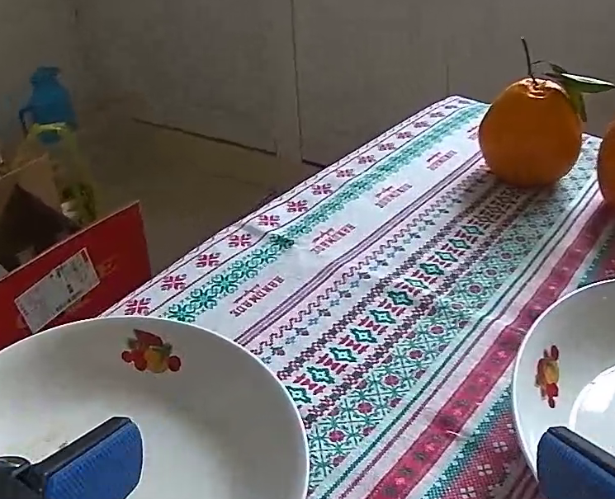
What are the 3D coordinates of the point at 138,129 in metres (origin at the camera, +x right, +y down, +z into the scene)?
(-0.521, -0.373, 1.823)

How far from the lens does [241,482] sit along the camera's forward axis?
24.2 centimetres

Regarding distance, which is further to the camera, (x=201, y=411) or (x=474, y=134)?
(x=474, y=134)

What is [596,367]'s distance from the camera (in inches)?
11.18

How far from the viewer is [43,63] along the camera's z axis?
168.5 cm

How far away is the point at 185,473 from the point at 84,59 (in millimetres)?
1819

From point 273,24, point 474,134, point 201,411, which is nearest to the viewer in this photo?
point 201,411

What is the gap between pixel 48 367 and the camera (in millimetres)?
288

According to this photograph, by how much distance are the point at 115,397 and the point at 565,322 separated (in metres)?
0.23

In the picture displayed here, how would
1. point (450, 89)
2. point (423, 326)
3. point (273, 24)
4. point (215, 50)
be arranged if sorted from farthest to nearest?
point (215, 50), point (273, 24), point (450, 89), point (423, 326)

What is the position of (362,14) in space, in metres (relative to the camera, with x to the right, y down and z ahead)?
(0.110, -0.489, 1.209)

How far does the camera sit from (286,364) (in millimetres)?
313

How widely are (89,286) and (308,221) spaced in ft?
1.84

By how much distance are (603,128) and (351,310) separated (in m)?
0.88

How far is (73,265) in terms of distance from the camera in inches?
32.90

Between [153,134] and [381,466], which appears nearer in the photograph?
[381,466]

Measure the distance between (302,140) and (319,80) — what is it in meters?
0.18

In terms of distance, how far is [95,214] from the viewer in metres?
1.25

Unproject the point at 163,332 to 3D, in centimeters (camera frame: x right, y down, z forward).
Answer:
(-7.1, 4.0, 29.4)

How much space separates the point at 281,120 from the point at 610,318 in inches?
50.14

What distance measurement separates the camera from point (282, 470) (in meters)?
0.23

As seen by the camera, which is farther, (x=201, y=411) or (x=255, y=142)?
(x=255, y=142)

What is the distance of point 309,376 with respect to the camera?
30.6cm
